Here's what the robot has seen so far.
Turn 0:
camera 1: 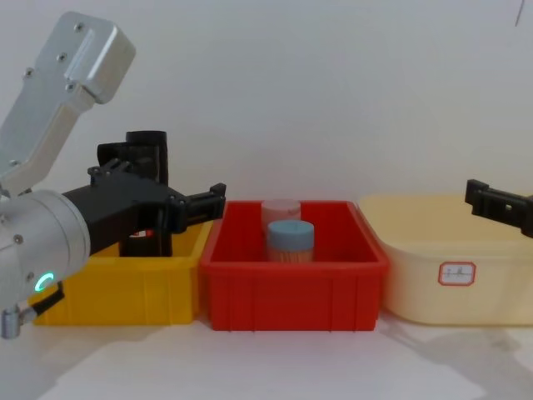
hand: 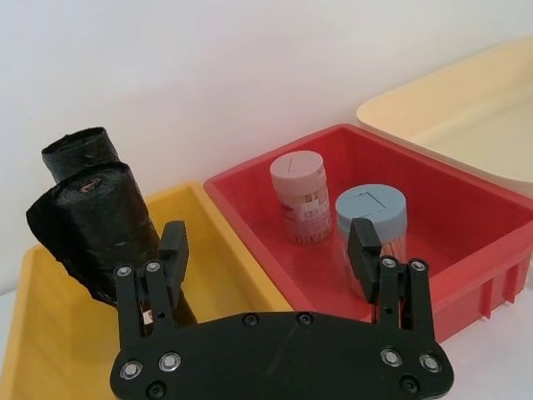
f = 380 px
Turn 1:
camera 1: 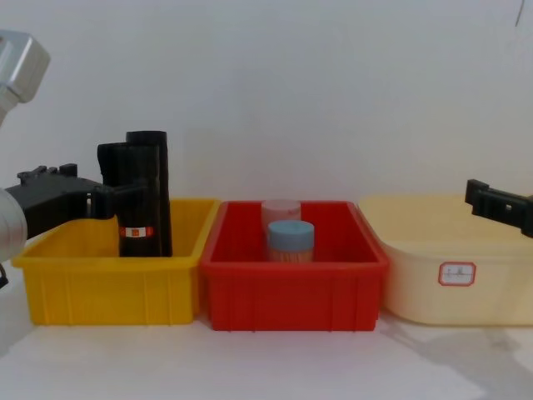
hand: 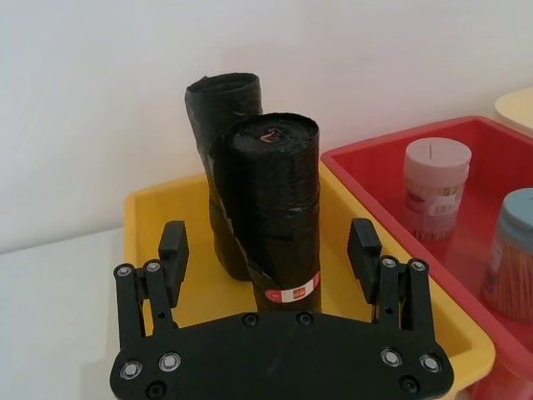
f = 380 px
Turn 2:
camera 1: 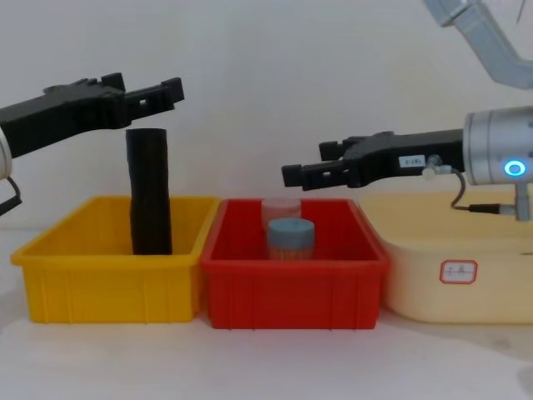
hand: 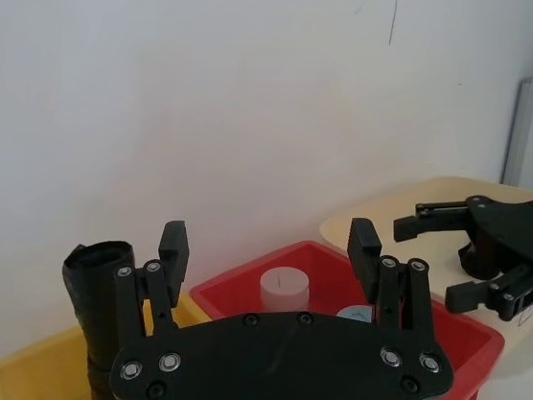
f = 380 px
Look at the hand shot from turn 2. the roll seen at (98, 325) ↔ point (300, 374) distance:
0.219 metres.
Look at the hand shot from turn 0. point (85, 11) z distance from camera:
0.335 metres.
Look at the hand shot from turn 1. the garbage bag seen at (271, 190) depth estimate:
0.178 metres.
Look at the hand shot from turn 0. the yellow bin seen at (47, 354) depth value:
0.296 metres.
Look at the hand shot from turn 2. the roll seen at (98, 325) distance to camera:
0.268 metres.
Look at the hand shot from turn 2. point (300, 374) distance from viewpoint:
0.097 metres.
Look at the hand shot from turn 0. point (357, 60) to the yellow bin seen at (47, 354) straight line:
0.450 metres.
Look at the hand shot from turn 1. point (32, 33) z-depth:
0.310 metres.
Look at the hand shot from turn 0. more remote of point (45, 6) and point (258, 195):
Point (258, 195).
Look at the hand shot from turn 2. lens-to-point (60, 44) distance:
0.319 metres.
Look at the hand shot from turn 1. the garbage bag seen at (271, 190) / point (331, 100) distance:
0.251 metres.
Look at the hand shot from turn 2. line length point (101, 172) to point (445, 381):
0.344 metres.
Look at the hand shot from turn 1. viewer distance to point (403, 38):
0.379 metres.
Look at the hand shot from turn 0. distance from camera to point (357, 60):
0.469 metres.
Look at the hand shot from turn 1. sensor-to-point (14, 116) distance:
0.342 metres.
